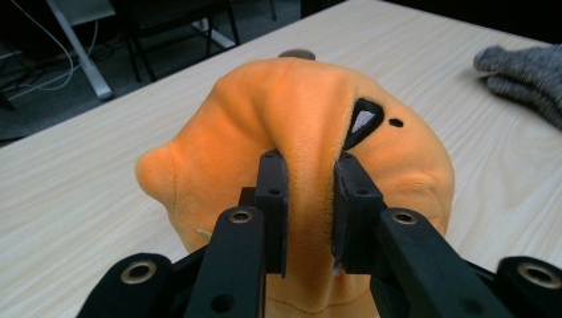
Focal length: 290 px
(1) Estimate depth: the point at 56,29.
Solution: Approximately 166.0 cm.
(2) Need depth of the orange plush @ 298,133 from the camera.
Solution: Approximately 9.9 cm.
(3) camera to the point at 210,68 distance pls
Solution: Approximately 37.5 cm.
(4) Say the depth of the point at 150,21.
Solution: Approximately 112.8 cm.
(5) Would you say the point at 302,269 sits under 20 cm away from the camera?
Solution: Yes.
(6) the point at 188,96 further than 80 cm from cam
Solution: No.
